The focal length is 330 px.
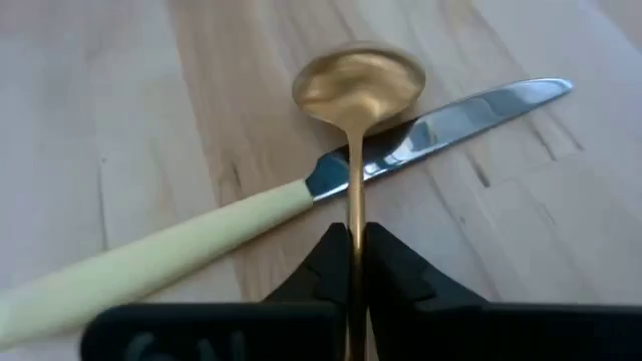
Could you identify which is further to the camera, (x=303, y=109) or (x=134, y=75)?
(x=134, y=75)

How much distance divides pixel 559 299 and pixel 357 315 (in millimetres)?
59

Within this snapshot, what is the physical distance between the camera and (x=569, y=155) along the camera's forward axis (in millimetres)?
107

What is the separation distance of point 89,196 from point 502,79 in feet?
0.50

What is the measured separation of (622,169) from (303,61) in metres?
0.12

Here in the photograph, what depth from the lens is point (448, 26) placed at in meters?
0.13

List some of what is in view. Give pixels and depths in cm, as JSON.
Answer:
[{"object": "spoon", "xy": [358, 85], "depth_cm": 10.4}, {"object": "knife", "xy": [300, 205], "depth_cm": 10.3}]

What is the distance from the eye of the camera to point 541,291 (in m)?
0.09

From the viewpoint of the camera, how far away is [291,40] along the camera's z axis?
0.420ft

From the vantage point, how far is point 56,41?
0.13m

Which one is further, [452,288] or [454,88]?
[454,88]

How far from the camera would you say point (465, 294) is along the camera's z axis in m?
0.06

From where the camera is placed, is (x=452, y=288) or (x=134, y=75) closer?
(x=452, y=288)

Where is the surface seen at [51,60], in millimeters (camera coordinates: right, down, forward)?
(-112, -49, 131)

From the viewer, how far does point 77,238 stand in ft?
0.35

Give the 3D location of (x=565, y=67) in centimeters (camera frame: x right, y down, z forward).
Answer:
(8.8, -4.2, 11.8)

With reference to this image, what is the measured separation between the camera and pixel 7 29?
13.7cm
